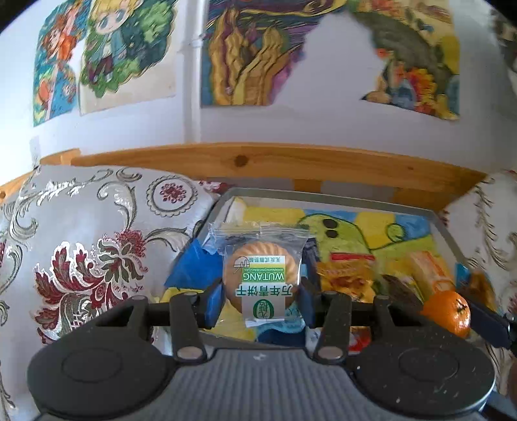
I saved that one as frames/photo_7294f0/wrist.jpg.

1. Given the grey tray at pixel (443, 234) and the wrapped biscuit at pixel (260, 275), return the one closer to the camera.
wrapped biscuit
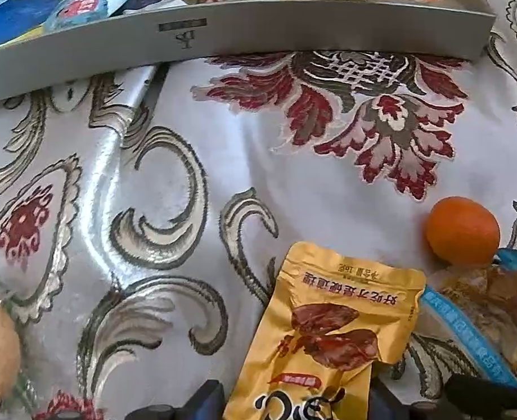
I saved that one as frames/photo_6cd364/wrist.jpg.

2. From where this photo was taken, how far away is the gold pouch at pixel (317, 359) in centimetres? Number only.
14.3
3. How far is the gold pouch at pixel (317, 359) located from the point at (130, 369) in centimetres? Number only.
7.3
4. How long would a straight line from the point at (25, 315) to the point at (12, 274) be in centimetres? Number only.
1.9
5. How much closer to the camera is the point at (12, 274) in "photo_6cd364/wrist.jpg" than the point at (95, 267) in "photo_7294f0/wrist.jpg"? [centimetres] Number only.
5.8
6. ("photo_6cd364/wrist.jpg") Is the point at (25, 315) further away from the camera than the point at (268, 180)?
No.
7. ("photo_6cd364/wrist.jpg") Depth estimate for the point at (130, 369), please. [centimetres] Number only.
14.9
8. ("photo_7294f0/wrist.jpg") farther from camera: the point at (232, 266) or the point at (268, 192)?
point at (268, 192)
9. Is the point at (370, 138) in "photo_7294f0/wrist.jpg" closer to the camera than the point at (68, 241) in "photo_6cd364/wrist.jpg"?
No.
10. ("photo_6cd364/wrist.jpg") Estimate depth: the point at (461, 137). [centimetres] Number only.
20.3
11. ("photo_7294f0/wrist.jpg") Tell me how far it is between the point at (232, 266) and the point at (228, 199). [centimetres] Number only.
24.7
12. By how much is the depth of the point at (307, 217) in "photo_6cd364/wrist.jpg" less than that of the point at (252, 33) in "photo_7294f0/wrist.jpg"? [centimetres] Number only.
14.1
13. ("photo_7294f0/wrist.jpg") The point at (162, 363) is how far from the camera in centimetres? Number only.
5.2
